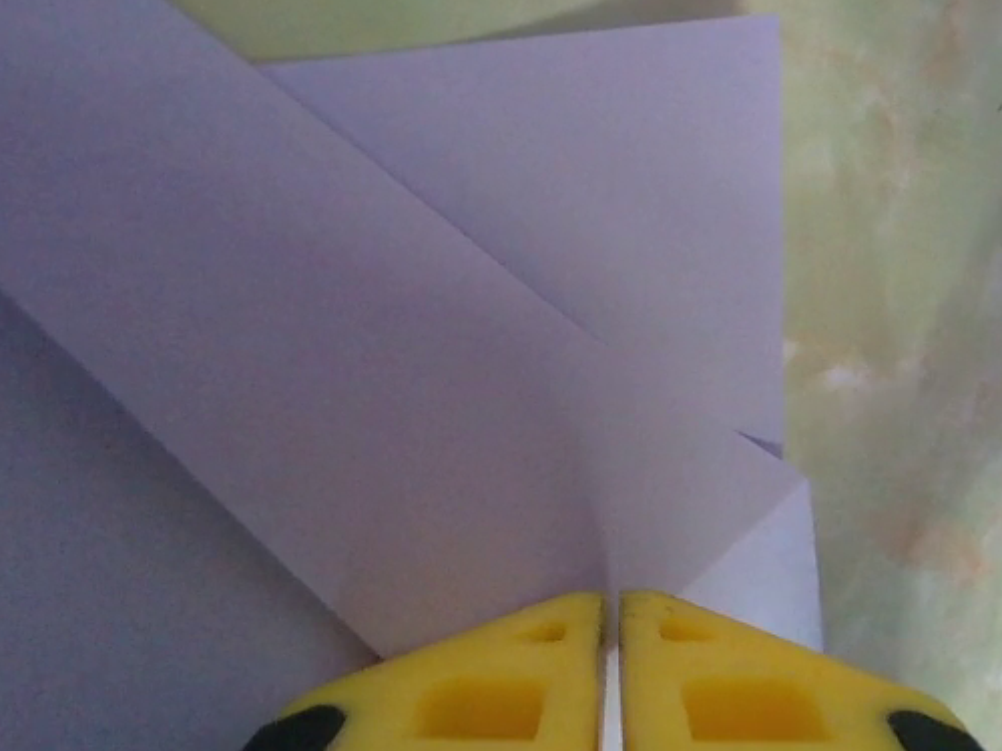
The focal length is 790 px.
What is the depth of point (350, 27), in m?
0.063
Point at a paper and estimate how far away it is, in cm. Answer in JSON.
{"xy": [438, 452], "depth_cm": 7.6}
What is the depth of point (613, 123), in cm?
8.3
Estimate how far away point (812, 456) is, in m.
0.124
